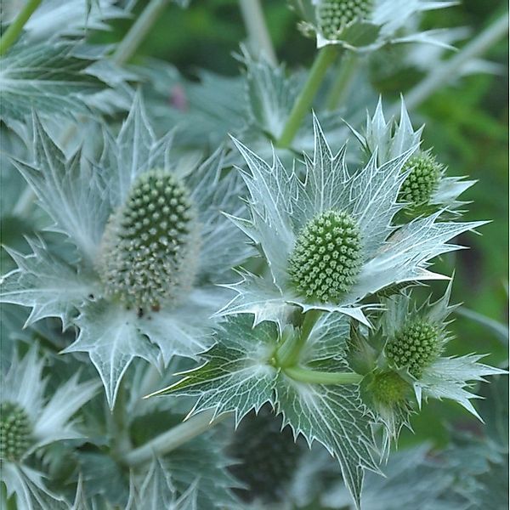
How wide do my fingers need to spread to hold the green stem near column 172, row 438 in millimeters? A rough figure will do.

approximately 6 millimeters

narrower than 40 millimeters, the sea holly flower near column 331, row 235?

no

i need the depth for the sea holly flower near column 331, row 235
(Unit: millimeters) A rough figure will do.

approximately 339 millimeters

